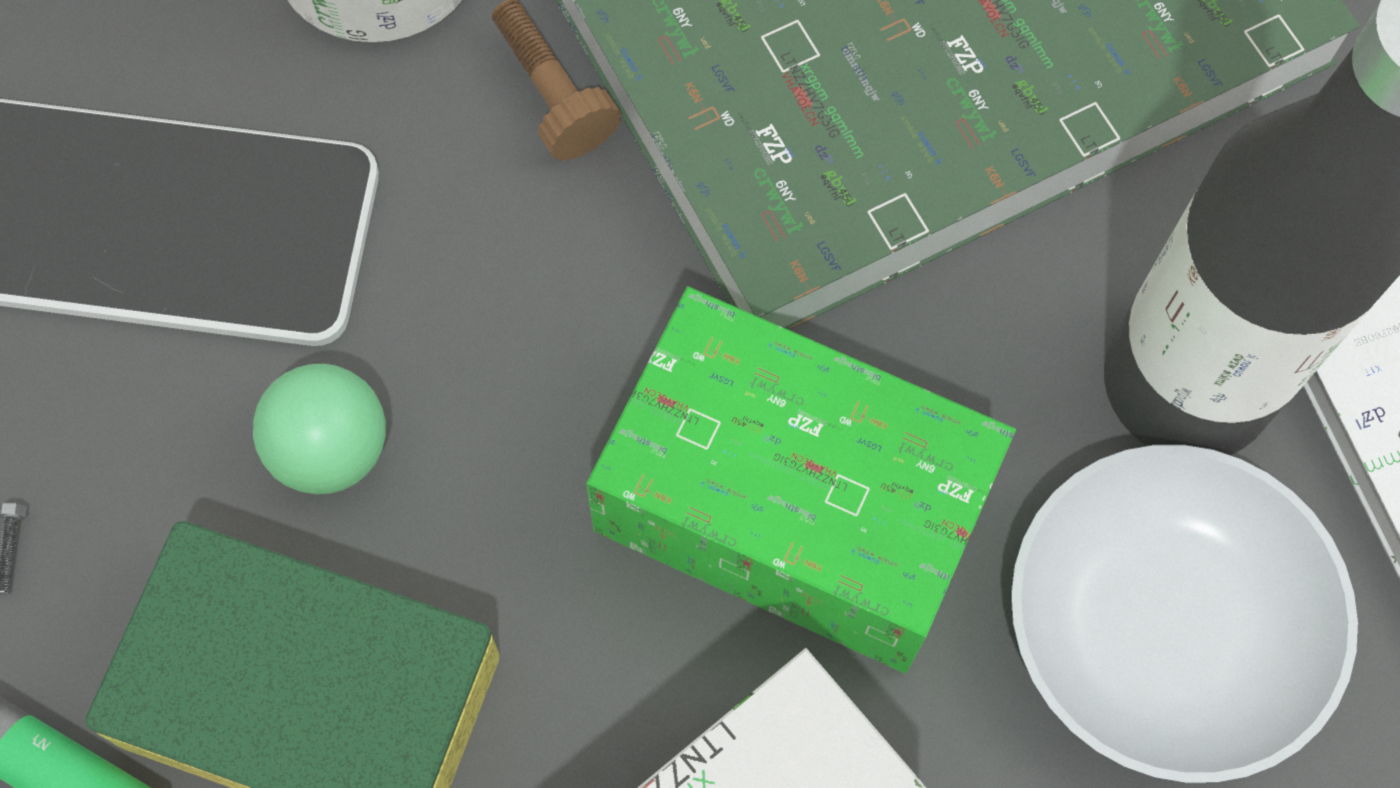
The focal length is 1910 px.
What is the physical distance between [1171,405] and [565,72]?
0.241m

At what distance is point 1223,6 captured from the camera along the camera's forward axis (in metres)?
0.679

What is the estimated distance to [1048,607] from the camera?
62.1 centimetres

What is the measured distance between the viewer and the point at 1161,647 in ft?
2.042

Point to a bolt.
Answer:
(568, 106)

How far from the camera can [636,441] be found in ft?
1.940

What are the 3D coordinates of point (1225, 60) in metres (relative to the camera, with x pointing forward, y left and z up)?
(0.672, -0.185, 0.117)

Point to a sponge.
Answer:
(290, 673)

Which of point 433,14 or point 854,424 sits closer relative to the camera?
point 854,424

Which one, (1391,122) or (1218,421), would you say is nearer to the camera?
(1391,122)

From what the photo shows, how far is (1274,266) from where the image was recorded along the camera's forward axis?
0.515m

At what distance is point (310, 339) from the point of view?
0.654 m

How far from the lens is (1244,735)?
606mm

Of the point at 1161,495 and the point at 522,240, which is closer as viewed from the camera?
the point at 1161,495

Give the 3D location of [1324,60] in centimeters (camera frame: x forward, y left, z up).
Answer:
(69.7, -22.8, 12.2)

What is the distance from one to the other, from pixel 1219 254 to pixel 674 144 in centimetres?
20.6

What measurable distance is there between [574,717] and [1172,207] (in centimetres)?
27.8

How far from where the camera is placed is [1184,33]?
67.5 centimetres

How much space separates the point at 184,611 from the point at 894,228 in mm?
264
